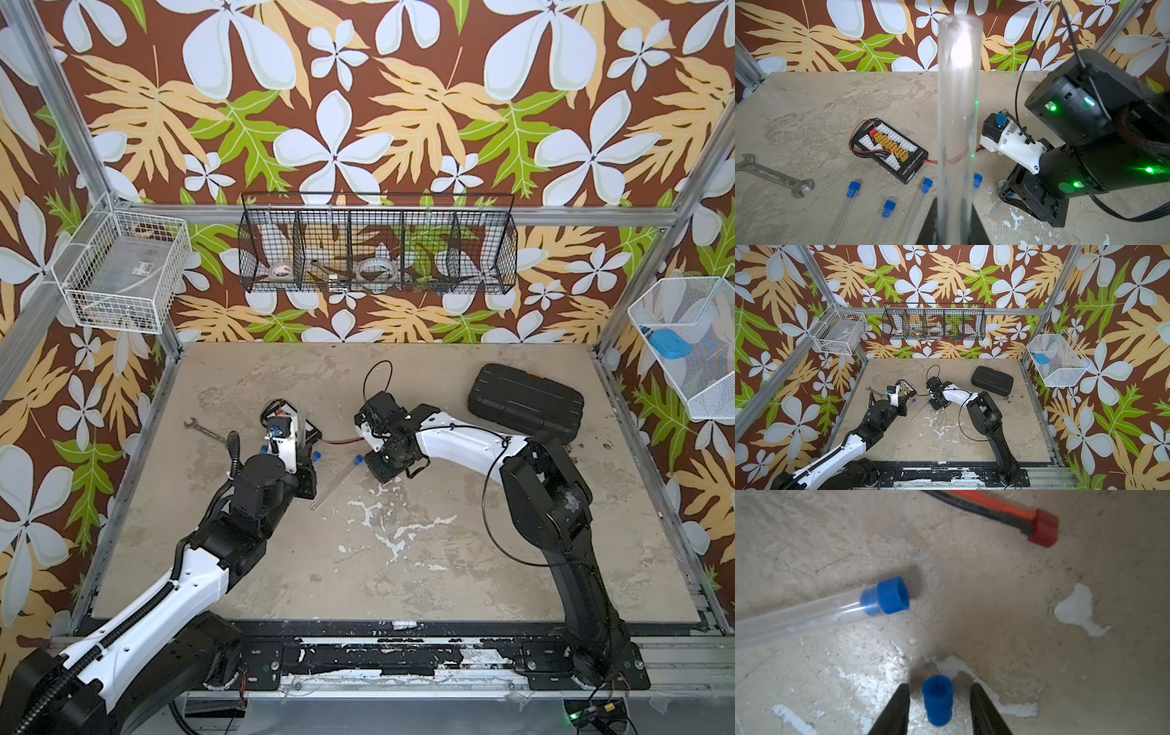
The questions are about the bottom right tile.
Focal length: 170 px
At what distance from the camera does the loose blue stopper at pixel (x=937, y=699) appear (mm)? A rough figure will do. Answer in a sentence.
The loose blue stopper at pixel (x=937, y=699) sits 85 millimeters from the camera.
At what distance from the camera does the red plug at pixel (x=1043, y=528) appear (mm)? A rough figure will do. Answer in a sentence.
The red plug at pixel (x=1043, y=528) sits 74 millimeters from the camera.
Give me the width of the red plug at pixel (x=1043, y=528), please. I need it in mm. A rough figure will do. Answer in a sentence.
Side to side, the width of the red plug at pixel (x=1043, y=528) is about 11 millimeters.
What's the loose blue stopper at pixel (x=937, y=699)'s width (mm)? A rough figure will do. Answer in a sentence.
A grasp on the loose blue stopper at pixel (x=937, y=699) requires a jaw opening of about 15 millimeters.
